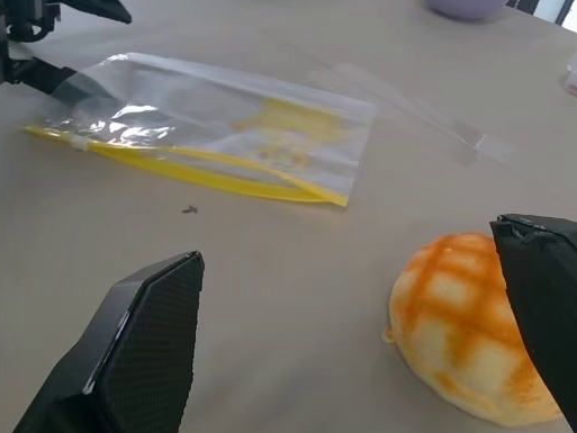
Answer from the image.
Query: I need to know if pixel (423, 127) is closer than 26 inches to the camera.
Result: yep
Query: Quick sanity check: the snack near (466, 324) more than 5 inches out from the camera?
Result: yep
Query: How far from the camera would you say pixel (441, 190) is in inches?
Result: Roughly 11.8 inches from the viewpoint.
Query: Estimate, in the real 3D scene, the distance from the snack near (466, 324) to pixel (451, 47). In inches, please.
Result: approx 15.3 inches
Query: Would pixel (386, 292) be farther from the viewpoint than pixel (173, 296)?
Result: yep
